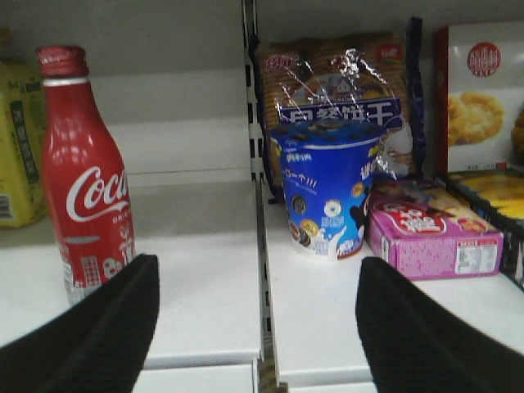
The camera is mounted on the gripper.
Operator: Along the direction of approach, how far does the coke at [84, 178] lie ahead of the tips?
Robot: Roughly 134 millimetres ahead of the tips.
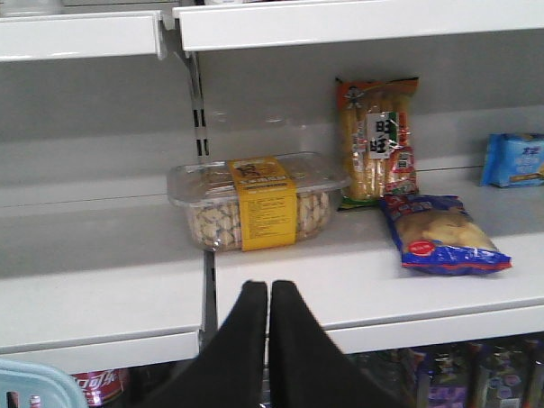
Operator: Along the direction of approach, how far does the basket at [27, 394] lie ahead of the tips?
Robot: Roughly 152 millimetres ahead of the tips.
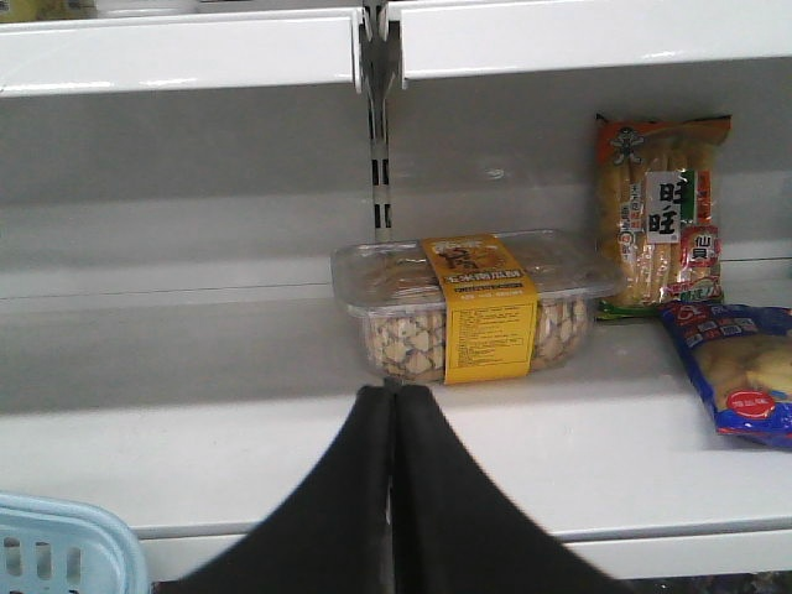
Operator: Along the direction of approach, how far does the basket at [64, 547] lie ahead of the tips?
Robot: Roughly 161 millimetres ahead of the tips.
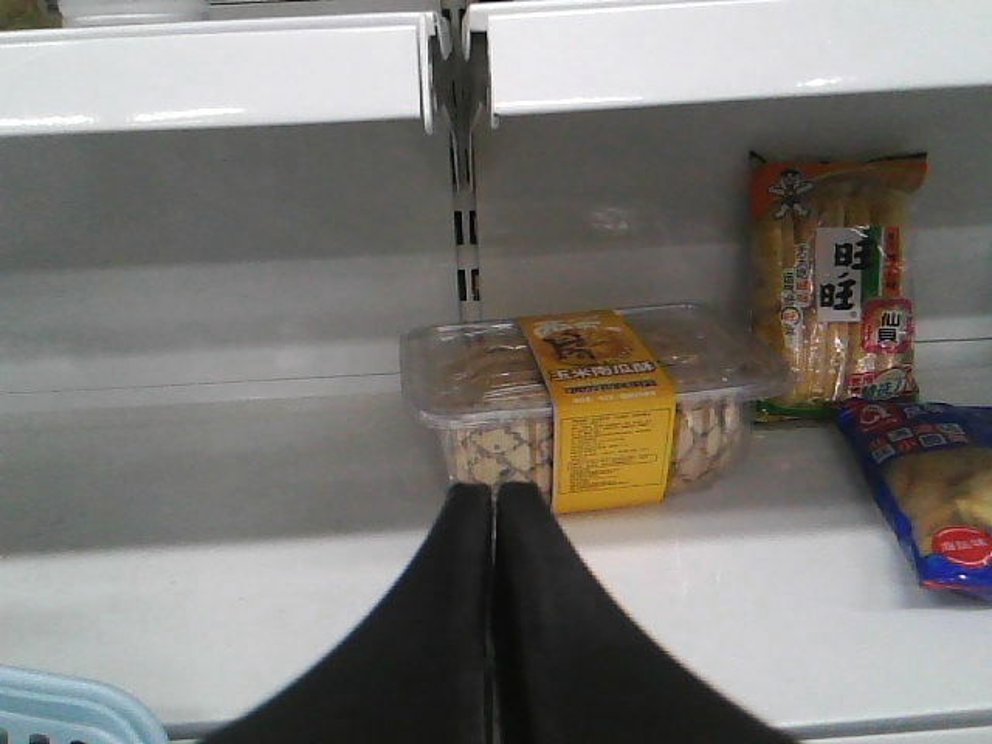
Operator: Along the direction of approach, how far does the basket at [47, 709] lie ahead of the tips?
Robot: Roughly 150 millimetres ahead of the tips.
